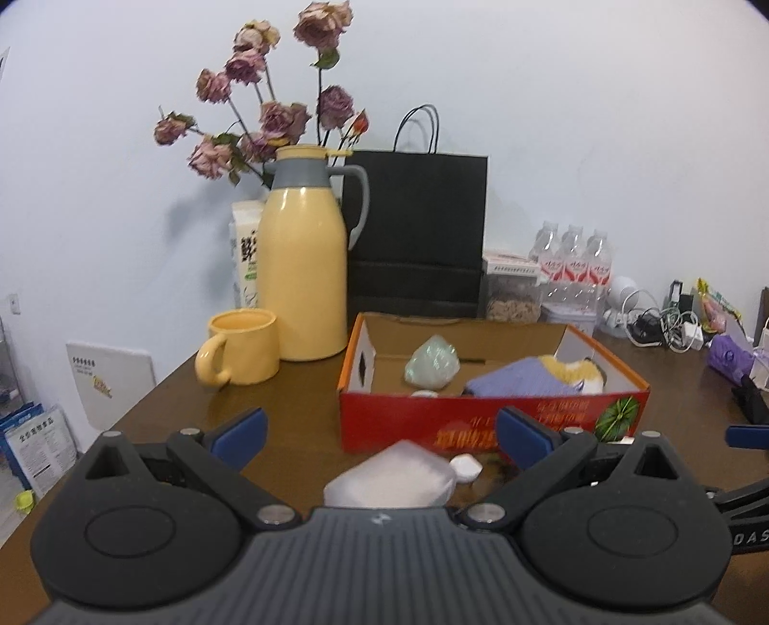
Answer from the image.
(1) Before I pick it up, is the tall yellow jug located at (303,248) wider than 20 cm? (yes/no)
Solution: no
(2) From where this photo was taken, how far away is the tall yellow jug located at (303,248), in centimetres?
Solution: I'd say 48.0 cm.
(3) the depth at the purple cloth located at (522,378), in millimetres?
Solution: About 396 mm from the camera.
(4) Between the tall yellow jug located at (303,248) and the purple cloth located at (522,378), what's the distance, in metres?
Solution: It comes to 0.331 m.
